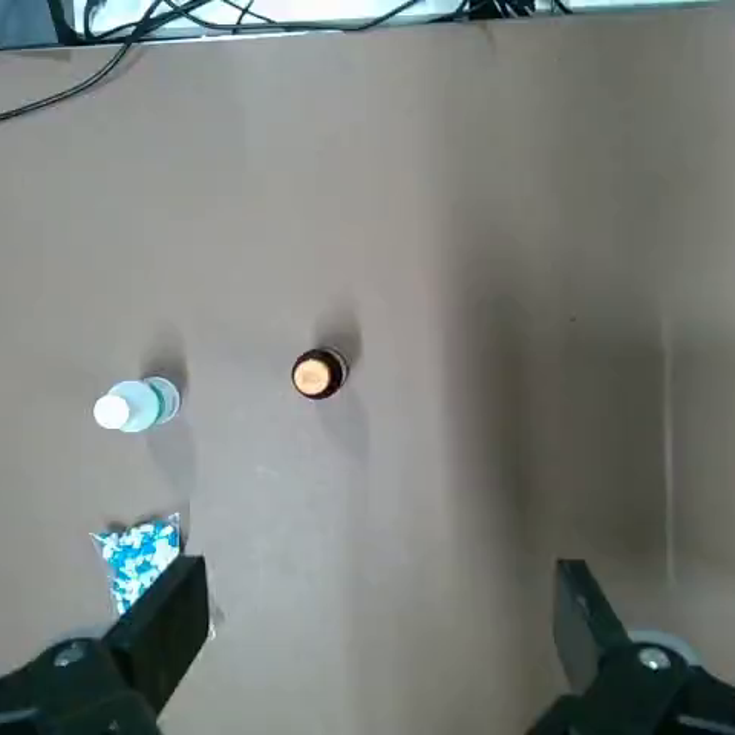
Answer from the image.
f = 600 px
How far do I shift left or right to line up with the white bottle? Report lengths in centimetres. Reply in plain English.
24.0 centimetres to the left, approximately.

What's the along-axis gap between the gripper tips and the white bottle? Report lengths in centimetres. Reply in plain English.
The white bottle: 34.6 centimetres.

